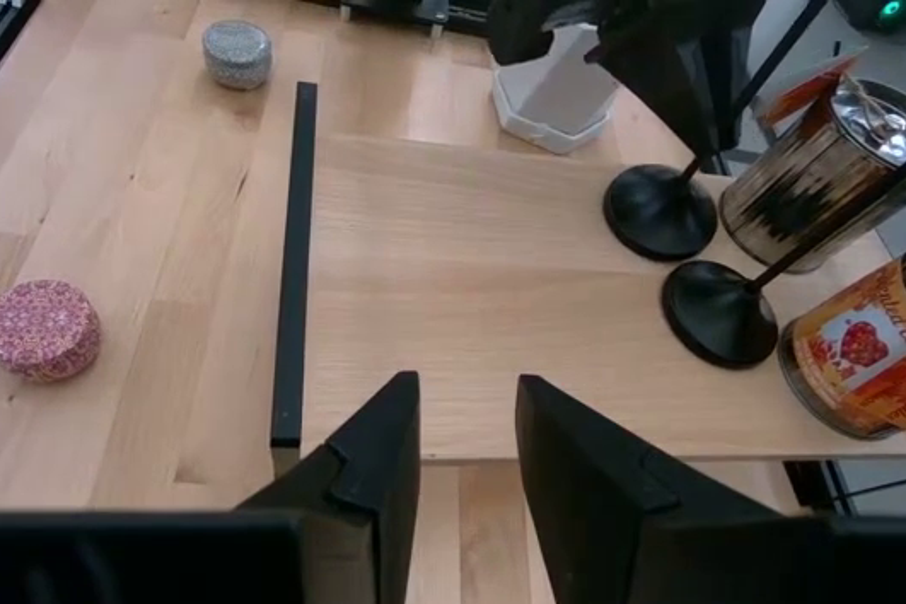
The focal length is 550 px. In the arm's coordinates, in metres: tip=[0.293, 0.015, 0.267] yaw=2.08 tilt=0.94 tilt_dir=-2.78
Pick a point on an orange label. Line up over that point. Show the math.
Orange label: at (877, 360)
Where the gripper would land: (356, 573)
Error right in the picture ≈ 0.224 m
Error up in the picture ≈ 0.072 m
Picture right, in the arm's axes = (cos(yaw), sin(yaw)) = (cos(2.08), sin(2.08)) = (-0.487, 0.873)
Picture up, in the arm's axes = (-sin(yaw), cos(yaw)) = (-0.873, -0.487)
Move = error right * picture right + error up * picture up = 0.224 * (-0.487, 0.873) + 0.072 * (-0.873, -0.487) = (-0.172, 0.160) m
Target = tip + move = (0.293, 0.015) + (-0.172, 0.160) = (0.121, 0.175) m
Distance to move = sqrt((-0.172)^2 + 0.160^2) = 0.235 m
Lined up before the move (within 0.02 m)? 0.235 >= 0.02, so no
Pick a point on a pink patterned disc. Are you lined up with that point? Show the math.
Pink patterned disc: at (40, 321)
Where the gripper would land: (356, 573)
Error right in the picture ≈ -0.209 m
Error up in the picture ≈ 0.132 m
Picture right, in the arm's axes = (cos(yaw), sin(yaw)) = (cos(2.08), sin(2.08)) = (-0.487, 0.873)
Picture up, in the arm's axes = (-sin(yaw), cos(yaw)) = (-0.873, -0.487)
Move = error right * picture right + error up * picture up = -0.209 * (-0.487, 0.873) + 0.132 * (-0.873, -0.487) = (-0.013, -0.247) m
Target = tip + move = (0.293, 0.015) + (-0.013, -0.247) = (0.280, -0.232) m
Distance to move = sqrt((-0.013)^2 + (-0.247)^2) = 0.247 m
Lined up (within 0.02 m)? 0.247 >= 0.02, so no
